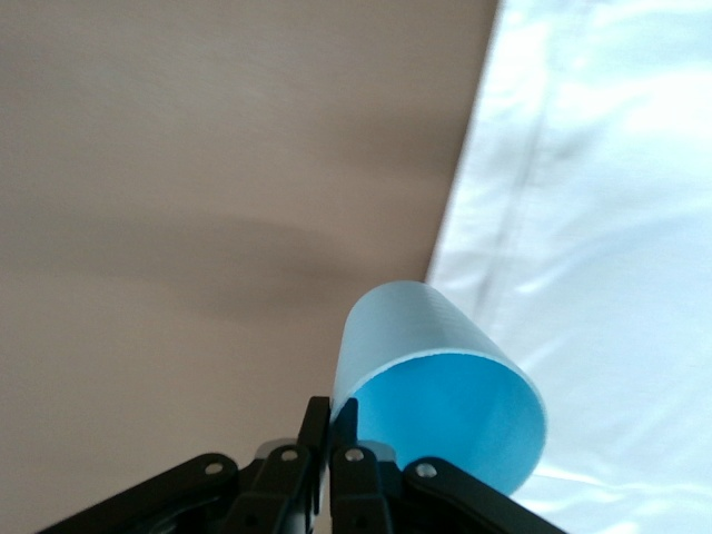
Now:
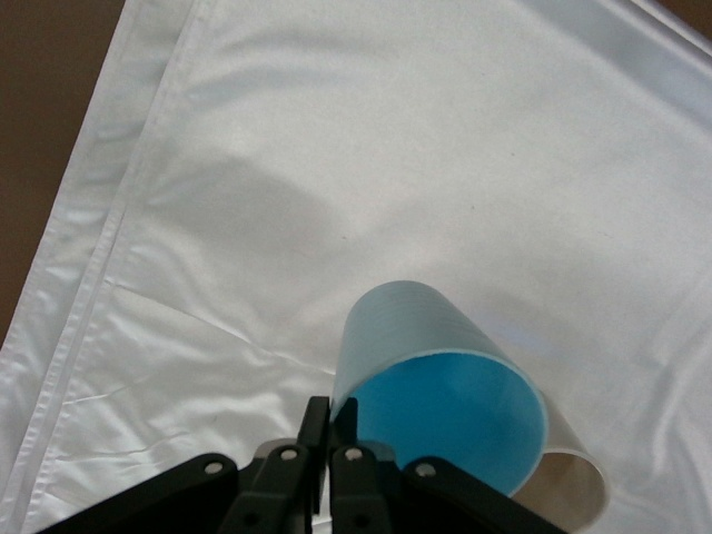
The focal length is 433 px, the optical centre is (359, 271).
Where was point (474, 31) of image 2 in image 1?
out of view
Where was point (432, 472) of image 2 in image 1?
on the gripper
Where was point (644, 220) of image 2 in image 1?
out of view
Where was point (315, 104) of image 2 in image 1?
[652, 255]
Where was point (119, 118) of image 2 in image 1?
hidden
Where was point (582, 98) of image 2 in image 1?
out of view
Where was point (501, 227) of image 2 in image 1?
out of view
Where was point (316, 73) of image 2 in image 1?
[651, 228]
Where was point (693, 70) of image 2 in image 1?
out of view
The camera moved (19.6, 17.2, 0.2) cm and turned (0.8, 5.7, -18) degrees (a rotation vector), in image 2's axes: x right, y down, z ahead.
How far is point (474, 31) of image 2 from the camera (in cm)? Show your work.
Match in image 1: out of view, so can't triangulate
Depth ≈ 29.2 cm
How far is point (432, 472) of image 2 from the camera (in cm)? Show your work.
Match in image 1: it moves with the camera, so can't triangulate
Depth ≈ 10.9 cm
